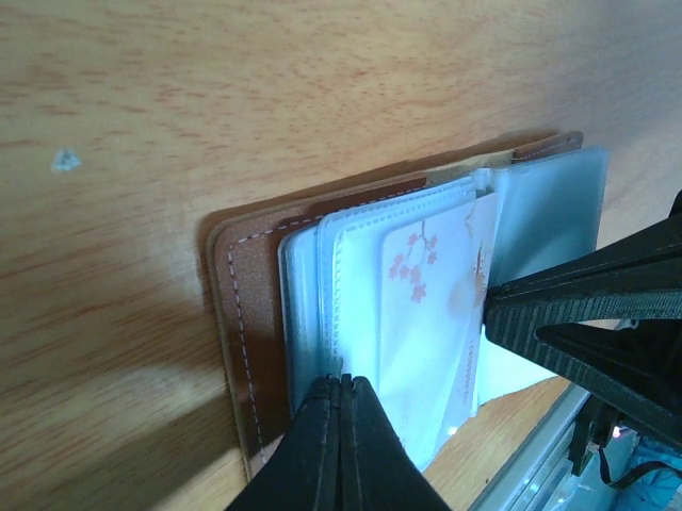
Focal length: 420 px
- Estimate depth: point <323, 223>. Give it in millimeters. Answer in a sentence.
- From the lens, point <323, 223> is about 81 mm away.
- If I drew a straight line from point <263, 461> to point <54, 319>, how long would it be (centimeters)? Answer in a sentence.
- The straight-line distance between point <263, 461> and point <54, 319> is 5.7 cm.
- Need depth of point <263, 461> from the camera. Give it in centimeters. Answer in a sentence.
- Along the camera's viewing axis, point <263, 461> is 9.4 cm out.
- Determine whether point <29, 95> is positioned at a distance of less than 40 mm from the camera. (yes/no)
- No
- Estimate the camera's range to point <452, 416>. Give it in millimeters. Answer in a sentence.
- Point <452, 416> is at a depth of 140 mm.
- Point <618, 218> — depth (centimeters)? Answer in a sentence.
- From the viewpoint of this photo, point <618, 218> is 25.9 cm away.
